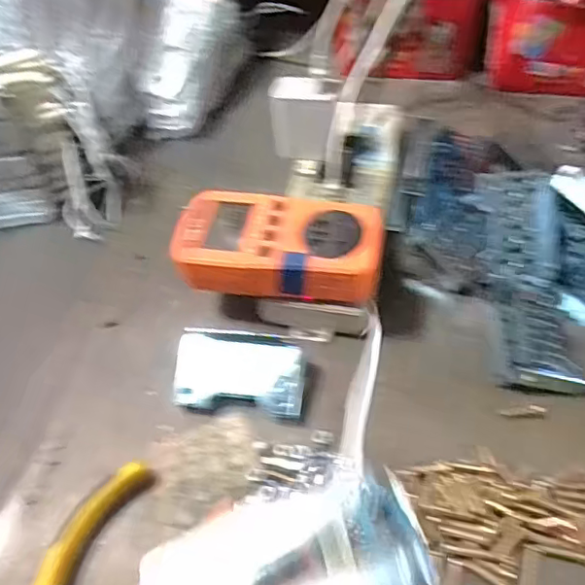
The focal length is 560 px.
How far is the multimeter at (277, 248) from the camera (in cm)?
35.9
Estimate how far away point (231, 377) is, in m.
0.36
